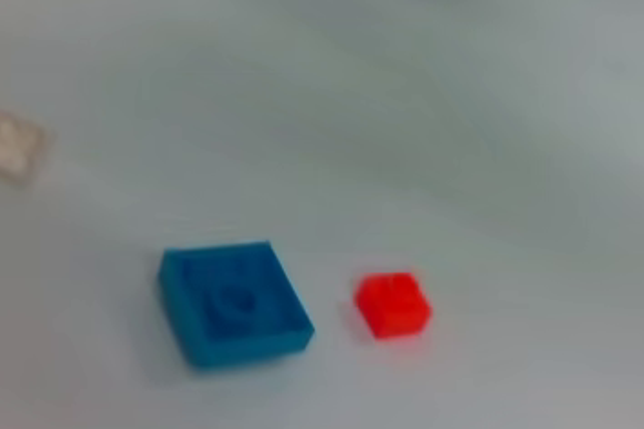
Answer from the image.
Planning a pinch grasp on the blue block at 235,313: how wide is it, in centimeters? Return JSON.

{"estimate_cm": 3.4}

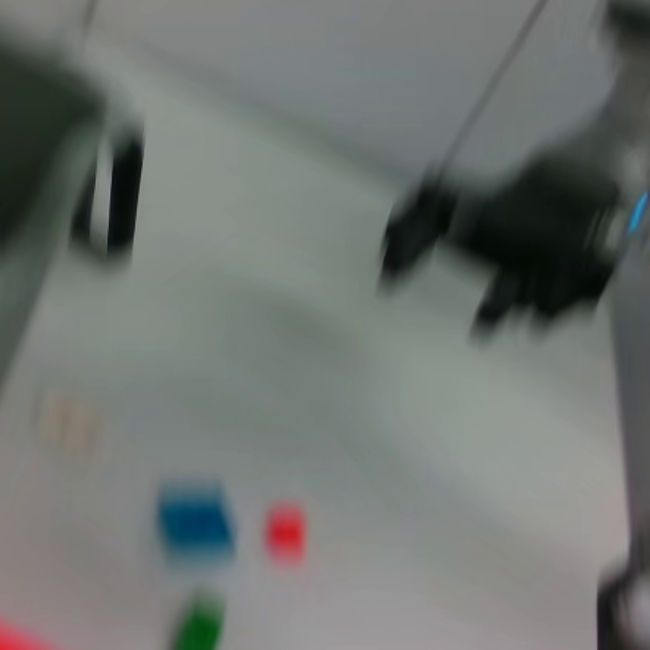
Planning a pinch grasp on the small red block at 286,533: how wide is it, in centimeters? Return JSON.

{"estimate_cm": 2.0}

